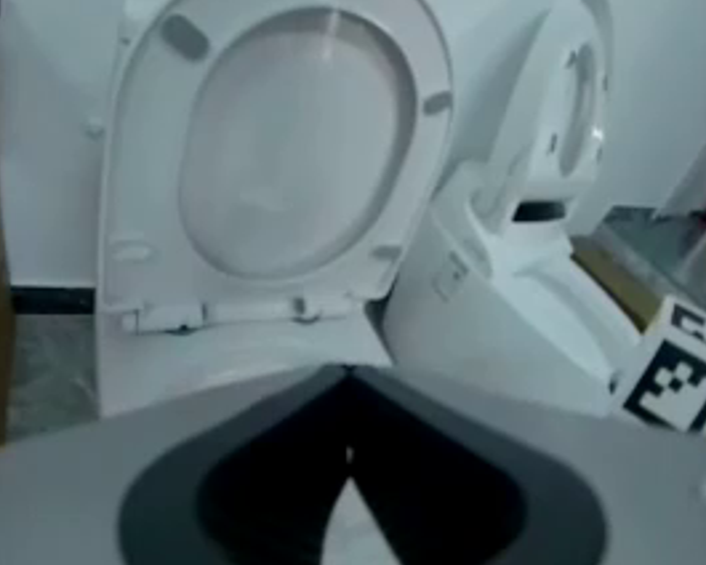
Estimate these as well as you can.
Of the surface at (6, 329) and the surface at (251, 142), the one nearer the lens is the surface at (251, 142).
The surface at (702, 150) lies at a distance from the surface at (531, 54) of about two thousand four hundred nine millimetres.
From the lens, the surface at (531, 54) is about six hundred seventy millimetres away.
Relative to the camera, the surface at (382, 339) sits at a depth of one thousand one hundred seventy-nine millimetres.
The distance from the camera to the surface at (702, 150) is two thousand sixty-four millimetres.
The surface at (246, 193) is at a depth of three hundred eighty-four millimetres.
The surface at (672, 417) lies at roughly two hundred thirteen millimetres from the camera.
